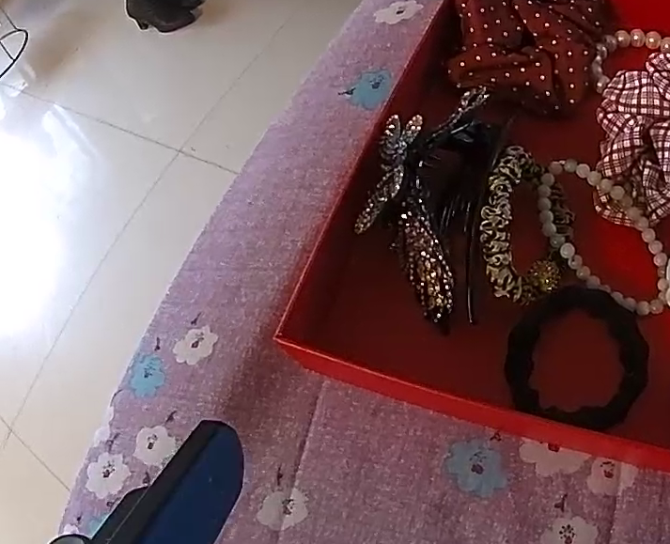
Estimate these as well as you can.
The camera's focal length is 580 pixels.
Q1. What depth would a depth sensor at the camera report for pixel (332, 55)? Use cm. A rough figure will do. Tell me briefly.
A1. Estimated at 30 cm.

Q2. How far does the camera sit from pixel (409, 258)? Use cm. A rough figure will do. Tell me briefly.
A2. Maybe 22 cm.

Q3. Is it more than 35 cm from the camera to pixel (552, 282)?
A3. Nope

